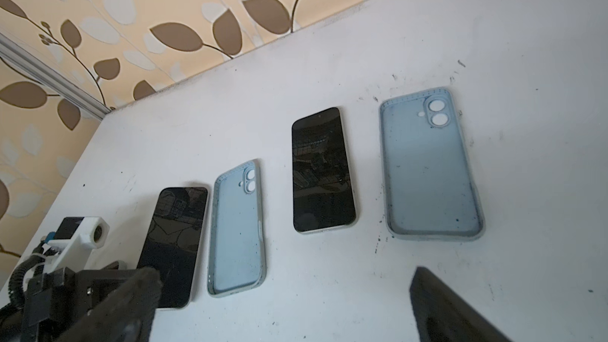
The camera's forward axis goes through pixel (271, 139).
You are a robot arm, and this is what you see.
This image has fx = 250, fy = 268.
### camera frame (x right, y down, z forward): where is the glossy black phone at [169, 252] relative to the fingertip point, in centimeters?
(-15.1, 9.1, 24.3)

